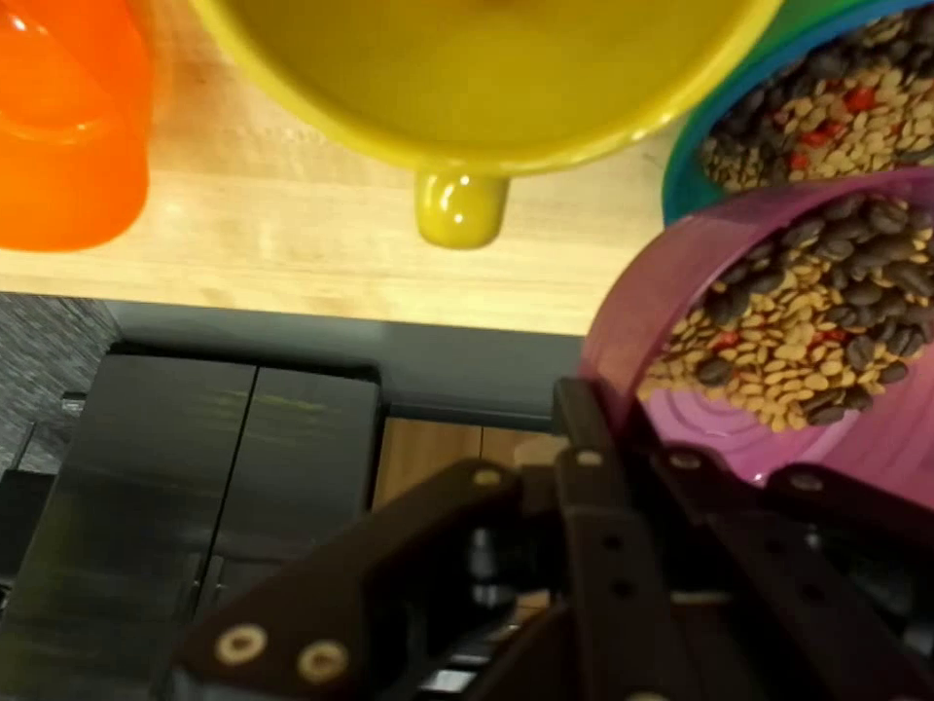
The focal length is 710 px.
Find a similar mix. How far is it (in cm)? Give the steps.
Pixel: (811, 322)
Opposite edges: (737, 407), (921, 209)
Apparent size = √((921 − 737)² + (407 − 209)²) = 270 px
True size ≈ 6.7 cm
Depth = focal length × true size ÷ apparent size = 710 × 6.7 ÷ 270 = 17.6 cm
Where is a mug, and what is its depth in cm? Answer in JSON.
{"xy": [483, 91], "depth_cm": 13.6}
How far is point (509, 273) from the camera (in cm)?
32.0
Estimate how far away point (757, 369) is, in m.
0.20
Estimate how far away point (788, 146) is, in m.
0.22
